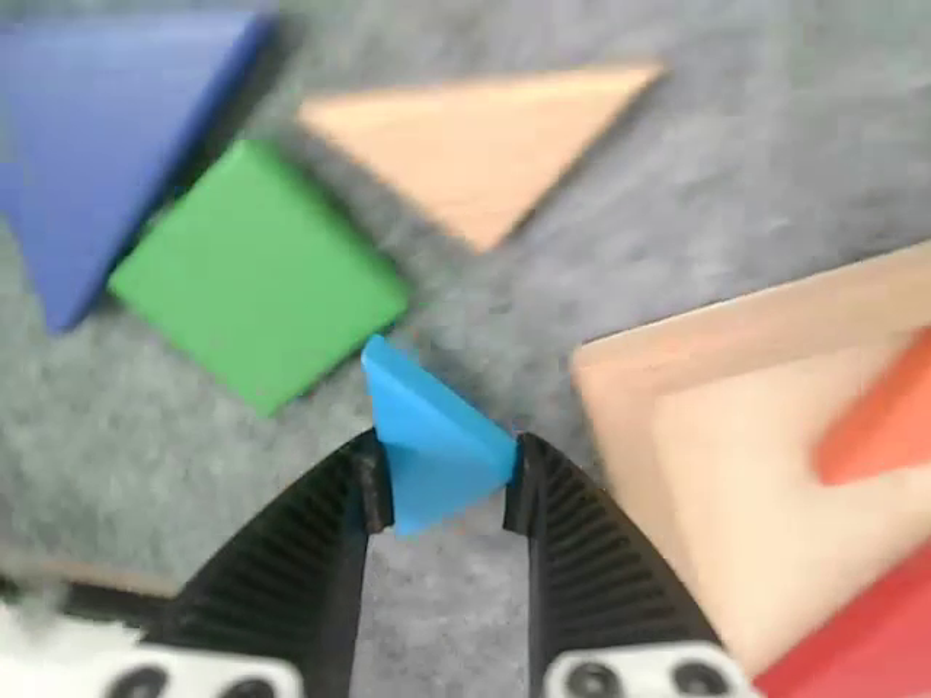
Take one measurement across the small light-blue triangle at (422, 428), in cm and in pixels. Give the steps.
Real span ≈ 1.9 cm
Endpoints: (377, 438), (484, 416)
Apparent span = √((484 - 377)² + (438 - 416)²) = 109 px
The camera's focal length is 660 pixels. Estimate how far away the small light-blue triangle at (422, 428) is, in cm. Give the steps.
Distance from the camera = focal length · real span / apparent span = 660 · 1.9 / 109 = 11.5 cm
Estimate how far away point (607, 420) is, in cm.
11.9
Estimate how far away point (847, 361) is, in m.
0.118
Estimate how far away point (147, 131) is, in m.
0.096
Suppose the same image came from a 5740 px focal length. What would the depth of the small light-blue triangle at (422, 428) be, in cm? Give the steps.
Distance from the camera = focal length · real span / apparent span = 5740 · 1.9 / 109 = 100.1 cm
